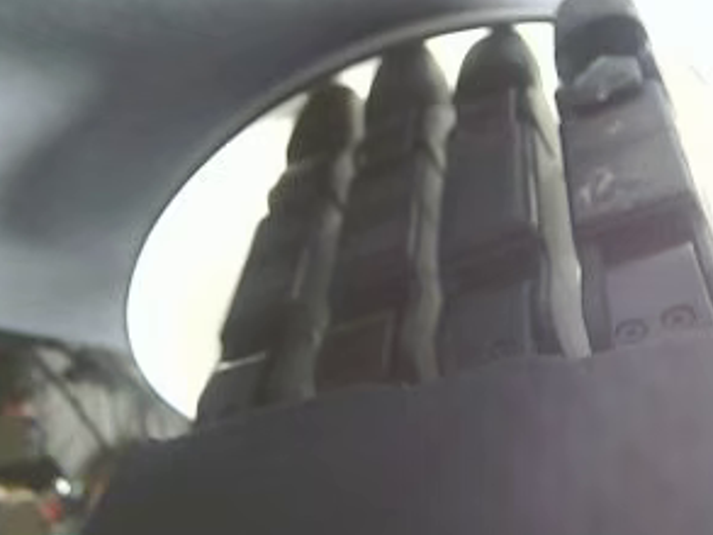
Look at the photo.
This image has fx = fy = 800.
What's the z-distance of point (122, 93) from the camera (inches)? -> Point (122, 93) sits about 7.4in away.
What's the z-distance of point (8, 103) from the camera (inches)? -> Point (8, 103) sits about 7.2in away.
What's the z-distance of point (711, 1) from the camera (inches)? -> Point (711, 1) sits about 8.3in away.
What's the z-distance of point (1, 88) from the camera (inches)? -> Point (1, 88) sits about 6.9in away.
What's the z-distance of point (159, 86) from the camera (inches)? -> Point (159, 86) sits about 7.5in away.
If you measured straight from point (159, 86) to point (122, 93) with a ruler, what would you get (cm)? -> 0.9cm or so.
